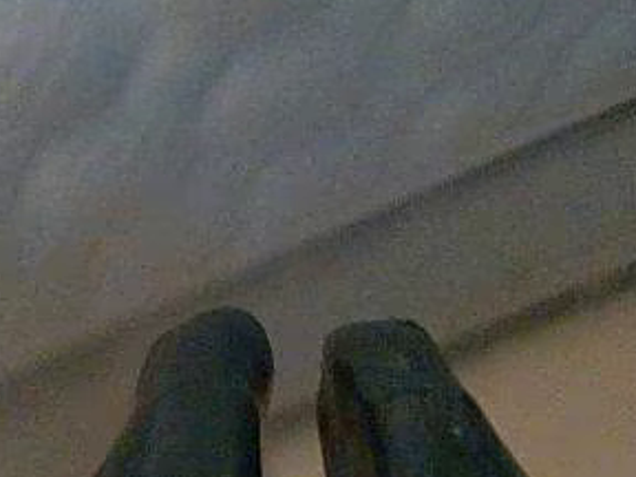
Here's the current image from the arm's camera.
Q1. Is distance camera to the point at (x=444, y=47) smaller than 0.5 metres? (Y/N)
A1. Y

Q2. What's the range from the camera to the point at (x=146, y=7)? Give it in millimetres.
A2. ~238 millimetres

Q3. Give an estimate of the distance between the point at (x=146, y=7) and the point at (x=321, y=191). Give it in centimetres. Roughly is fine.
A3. ~11 centimetres

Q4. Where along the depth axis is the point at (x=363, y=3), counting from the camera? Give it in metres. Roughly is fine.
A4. ~0.26 metres

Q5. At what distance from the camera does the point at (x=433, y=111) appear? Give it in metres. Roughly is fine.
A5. ~0.31 metres

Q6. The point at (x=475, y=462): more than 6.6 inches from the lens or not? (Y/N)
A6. N

